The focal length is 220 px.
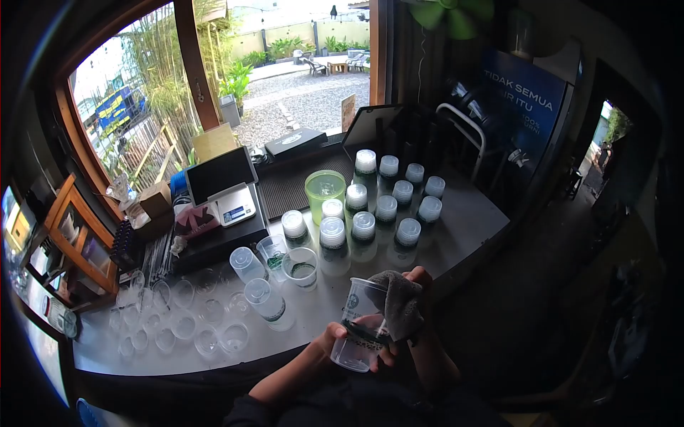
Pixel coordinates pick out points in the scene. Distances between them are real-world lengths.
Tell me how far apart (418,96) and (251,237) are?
0.908 m

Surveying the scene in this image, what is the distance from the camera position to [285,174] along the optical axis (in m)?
0.928

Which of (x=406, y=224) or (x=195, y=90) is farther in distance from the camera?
(x=195, y=90)

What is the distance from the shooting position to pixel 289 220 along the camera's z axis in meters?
0.560

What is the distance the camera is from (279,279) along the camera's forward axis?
1.870 feet

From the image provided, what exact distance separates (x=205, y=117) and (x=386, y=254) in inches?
33.10

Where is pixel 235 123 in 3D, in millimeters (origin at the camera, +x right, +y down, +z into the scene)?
(-2219, -1804, 4058)

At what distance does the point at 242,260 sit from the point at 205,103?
0.652 meters

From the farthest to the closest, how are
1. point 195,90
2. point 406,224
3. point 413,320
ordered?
point 195,90
point 406,224
point 413,320

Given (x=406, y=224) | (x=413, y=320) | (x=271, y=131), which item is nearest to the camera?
(x=413, y=320)

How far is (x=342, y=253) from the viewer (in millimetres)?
544

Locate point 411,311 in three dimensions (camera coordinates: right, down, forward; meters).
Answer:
(0.076, 0.109, 0.204)

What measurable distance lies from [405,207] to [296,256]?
1.232 feet

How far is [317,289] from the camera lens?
57.0 cm

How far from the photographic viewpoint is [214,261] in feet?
1.940

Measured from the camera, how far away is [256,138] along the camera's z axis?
3594mm

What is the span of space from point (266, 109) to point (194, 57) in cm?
442.0

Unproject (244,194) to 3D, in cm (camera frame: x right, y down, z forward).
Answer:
(-32.5, -4.4, 69.6)

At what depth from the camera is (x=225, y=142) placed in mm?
681

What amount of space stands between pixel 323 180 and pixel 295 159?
0.296 meters

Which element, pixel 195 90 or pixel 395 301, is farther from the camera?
pixel 195 90

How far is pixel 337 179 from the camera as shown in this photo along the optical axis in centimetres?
74.4

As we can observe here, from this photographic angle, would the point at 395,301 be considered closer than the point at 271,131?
Yes
